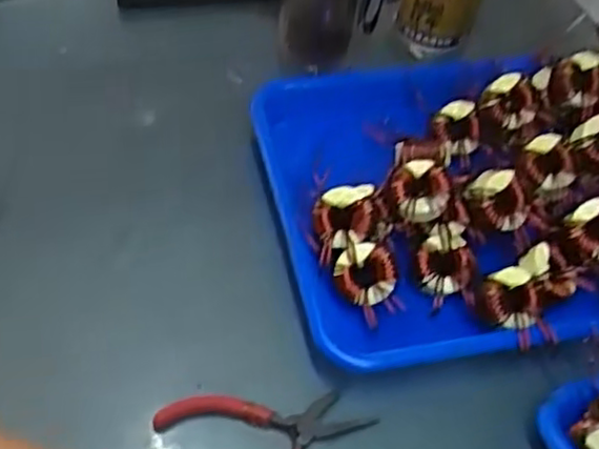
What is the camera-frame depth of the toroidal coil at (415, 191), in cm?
47.4
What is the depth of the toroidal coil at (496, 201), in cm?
47.0
